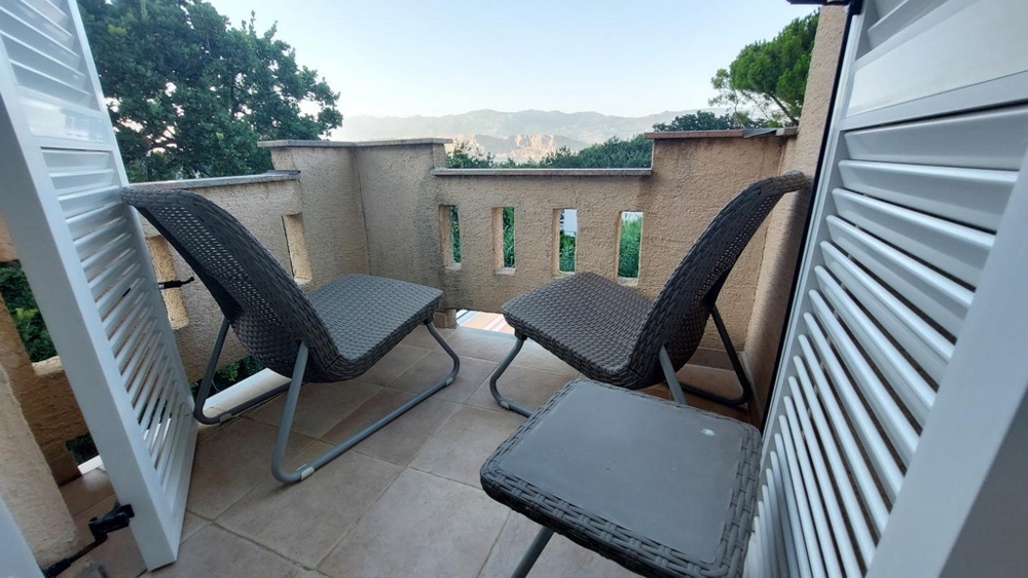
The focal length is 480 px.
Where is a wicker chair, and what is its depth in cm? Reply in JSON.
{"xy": [289, 313], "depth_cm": 116.8}
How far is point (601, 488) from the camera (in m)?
0.770
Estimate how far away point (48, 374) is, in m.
1.244
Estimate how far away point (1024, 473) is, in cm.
47.4
